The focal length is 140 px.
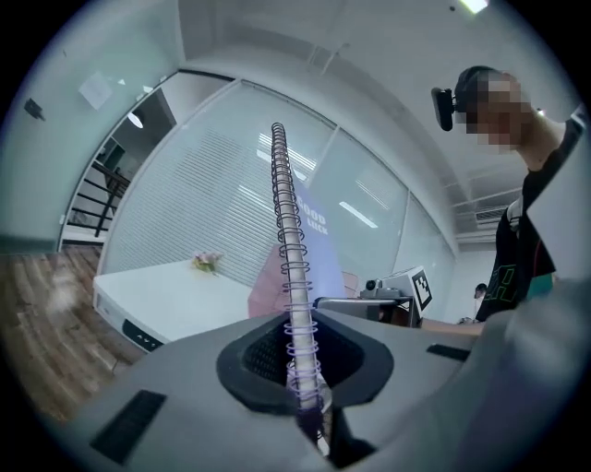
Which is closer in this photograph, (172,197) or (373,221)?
(172,197)

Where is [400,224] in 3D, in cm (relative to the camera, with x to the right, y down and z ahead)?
(106.2, -13.4, 125.5)

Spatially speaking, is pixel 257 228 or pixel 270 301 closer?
pixel 270 301

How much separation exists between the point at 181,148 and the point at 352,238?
141.6 cm

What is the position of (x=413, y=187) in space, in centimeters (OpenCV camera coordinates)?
(142.9, -61.9, 138.4)

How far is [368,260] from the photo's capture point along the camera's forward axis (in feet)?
3.548

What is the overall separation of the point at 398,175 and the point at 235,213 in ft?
5.516

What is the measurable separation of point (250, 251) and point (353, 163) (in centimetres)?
111.4

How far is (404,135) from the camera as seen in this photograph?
57.44 inches

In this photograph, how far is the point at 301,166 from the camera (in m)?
0.959

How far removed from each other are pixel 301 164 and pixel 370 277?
1.059 meters

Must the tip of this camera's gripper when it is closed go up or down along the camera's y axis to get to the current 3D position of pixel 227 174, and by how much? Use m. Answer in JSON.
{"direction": "up", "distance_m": 0.458}

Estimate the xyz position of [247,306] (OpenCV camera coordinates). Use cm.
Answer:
(-22.7, 31.1, 56.7)

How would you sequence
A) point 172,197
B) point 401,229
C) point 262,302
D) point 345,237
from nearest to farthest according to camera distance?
point 262,302
point 172,197
point 345,237
point 401,229

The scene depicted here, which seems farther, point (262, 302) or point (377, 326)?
point (262, 302)

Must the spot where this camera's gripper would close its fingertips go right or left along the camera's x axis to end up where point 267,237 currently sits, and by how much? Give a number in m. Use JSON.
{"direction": "left", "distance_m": 0.197}

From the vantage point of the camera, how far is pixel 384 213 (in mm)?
1186

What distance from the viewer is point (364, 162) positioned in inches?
45.31

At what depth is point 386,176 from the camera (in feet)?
4.065

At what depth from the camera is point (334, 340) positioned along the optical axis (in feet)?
0.223

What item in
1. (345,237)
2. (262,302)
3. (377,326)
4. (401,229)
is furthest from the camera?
(401,229)

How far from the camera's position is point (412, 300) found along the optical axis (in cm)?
12.7

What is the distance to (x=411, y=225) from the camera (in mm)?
1326

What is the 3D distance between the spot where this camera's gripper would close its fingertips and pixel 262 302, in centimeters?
55.4

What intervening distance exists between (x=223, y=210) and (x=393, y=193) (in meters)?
1.563

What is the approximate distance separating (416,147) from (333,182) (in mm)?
1894

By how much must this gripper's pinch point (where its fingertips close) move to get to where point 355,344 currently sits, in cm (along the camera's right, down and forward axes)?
(2.4, 0.5, -4.8)
